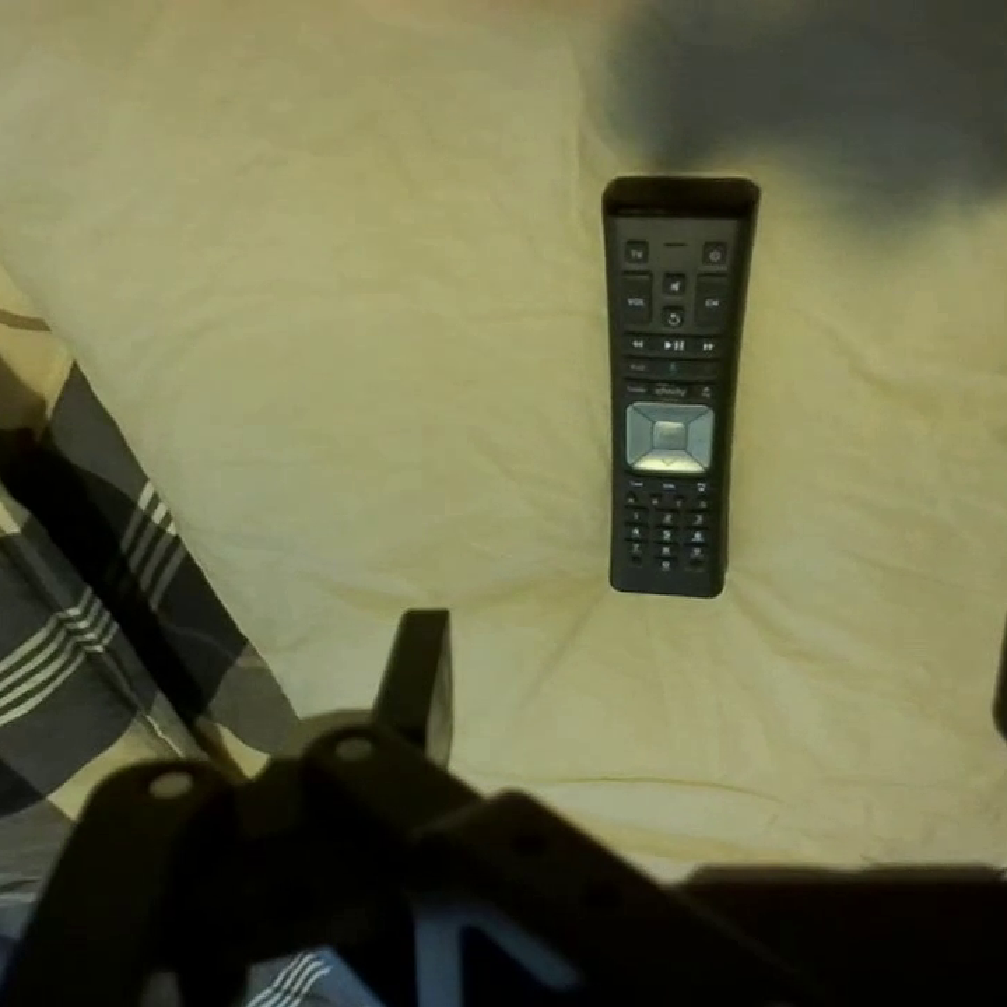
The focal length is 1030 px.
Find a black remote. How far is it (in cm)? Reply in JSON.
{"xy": [669, 378], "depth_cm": 36.5}
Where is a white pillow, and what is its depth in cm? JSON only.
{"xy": [493, 421], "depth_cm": 41.5}
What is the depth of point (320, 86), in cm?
35.0
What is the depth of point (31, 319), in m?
0.505
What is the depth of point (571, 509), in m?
0.436
